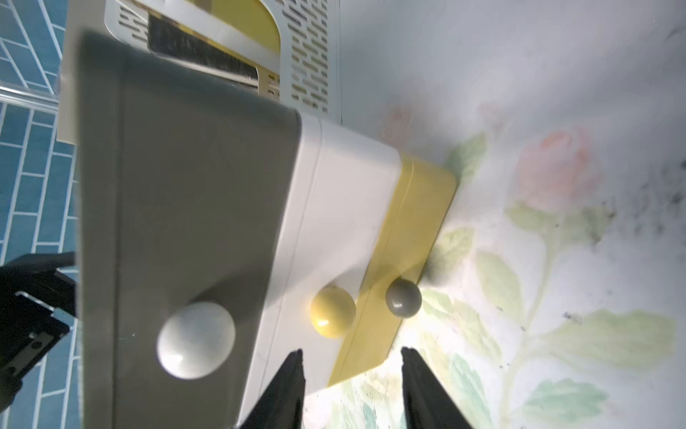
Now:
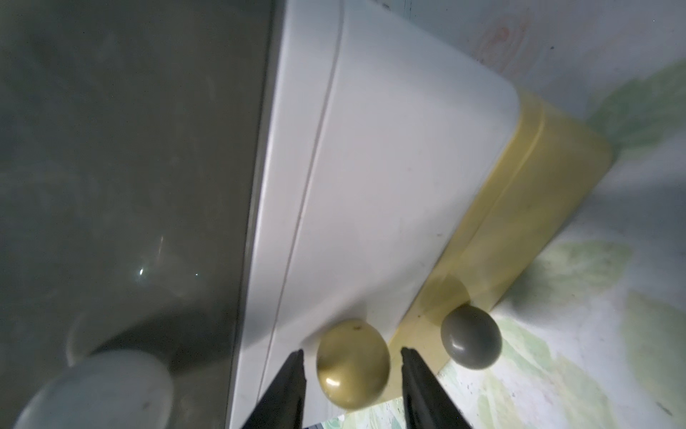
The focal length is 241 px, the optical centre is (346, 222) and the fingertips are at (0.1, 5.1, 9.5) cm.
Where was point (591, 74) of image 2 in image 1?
[442, 139]
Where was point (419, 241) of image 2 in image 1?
[366, 233]
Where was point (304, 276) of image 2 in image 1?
[305, 251]
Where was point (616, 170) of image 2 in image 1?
[460, 188]
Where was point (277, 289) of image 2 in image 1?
[288, 261]
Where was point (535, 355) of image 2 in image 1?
[444, 306]
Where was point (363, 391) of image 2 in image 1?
[343, 324]
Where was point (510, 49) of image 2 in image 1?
[403, 124]
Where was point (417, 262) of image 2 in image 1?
[364, 245]
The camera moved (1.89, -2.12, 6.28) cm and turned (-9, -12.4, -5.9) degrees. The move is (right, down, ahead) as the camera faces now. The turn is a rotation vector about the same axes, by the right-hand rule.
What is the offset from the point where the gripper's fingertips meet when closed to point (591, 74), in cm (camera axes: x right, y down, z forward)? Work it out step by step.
Match in image 1: (442, 139)
Lens distortion: small
With the camera's turn undone = (442, 139) rotated by (9, 12.4, 5.9) degrees = (532, 95)
Shift in x = 532 - 591 = -59 px
Pixels from centre = 532 - 346 = 186 px
Depth = (focal length · move right - pixels from centre · move ahead) / shift = (241 · 1.89 - 186 · 6.28) / (-59) = (455.49 - 1168.08) / (-59) = -712.59 / (-59) = 12.1 cm
Right of the camera ≈ 12.3 cm
Down from the camera ≈ -7.0 cm
Offset = (right, down, depth) - fingertips = (12.3, -7.0, 12.1) - (0.1, 5.1, 9.5) = (12.2, -12.1, 2.6) cm
Between the fingers? no
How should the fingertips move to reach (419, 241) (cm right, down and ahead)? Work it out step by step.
Match in image 1: (366, 233)
Lens distortion: small
With the camera's turn undone = (366, 233) rotated by (9, 12.4, 5.9) degrees = (421, 199)
Shift in y = 199 - 241 = -42 px
Pixels from centre = 199 - 222 = -23 px
Depth = (focal length · move down - pixels from centre · move ahead) / shift = (241 · (-2.12) - (-23) · 6.28) / (-42) = (-510.92 - (-144.44)) / (-42) = -366.48 / (-42) = 8.7 cm
Right of the camera = (x - centre x) · depth / focal length = (419 - 346) · 8.7 / 241 = 2.6 cm
Down from the camera = (y - centre y) · depth / focal length = (241 - 222) · 8.7 / 241 = 0.7 cm
Offset = (right, down, depth) - fingertips = (2.6, 0.7, 8.7) - (0.1, 5.1, 9.5) = (2.5, -4.4, -0.8) cm
Between the fingers? no
